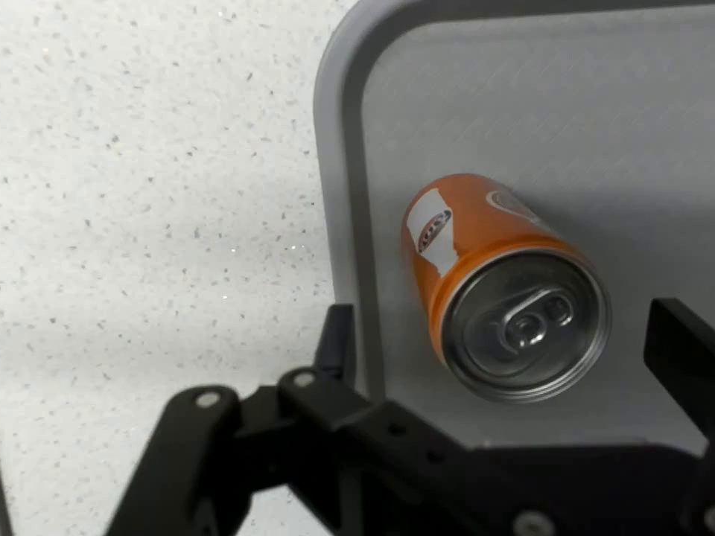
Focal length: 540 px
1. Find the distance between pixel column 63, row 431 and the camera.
~11.6 in
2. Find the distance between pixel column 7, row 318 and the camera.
~10.7 in
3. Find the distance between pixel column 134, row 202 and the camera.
~10.0 in
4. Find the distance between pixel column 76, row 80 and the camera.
~9.2 in
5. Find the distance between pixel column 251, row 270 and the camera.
~10.5 in
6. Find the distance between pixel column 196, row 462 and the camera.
~3.6 in
